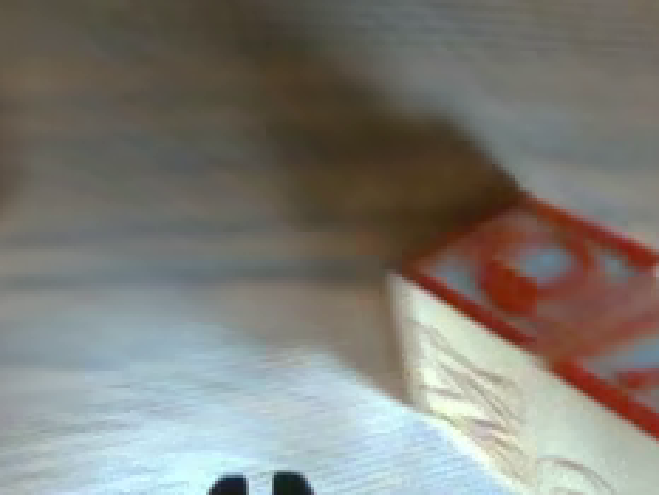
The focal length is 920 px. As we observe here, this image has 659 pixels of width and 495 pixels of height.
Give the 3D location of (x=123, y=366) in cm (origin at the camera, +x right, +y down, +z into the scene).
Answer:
(-2.8, 1.6, 12.3)

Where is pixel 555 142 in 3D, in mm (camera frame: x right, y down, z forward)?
(38, -18, 156)

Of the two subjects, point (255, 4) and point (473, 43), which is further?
point (473, 43)

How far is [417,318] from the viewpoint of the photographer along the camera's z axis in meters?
0.145

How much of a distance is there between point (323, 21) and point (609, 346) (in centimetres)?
5.7

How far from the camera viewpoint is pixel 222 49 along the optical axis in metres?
0.115

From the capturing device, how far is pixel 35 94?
103 mm

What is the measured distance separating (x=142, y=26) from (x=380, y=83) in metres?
0.037

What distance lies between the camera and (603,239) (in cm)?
14.2

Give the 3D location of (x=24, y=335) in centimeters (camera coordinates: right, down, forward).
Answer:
(-3.8, 1.1, 11.3)

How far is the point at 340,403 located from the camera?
0.149 meters

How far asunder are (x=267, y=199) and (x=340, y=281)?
2.0 centimetres

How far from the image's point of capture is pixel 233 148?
0.121m

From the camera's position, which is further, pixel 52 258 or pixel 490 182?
pixel 490 182

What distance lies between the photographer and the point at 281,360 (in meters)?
0.139

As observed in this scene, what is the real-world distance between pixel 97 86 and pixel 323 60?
32mm

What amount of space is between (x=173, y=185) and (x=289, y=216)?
19 millimetres

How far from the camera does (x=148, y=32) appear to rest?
10.8 centimetres

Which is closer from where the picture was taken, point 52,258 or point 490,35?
point 52,258

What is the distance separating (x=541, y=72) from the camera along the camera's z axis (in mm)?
148
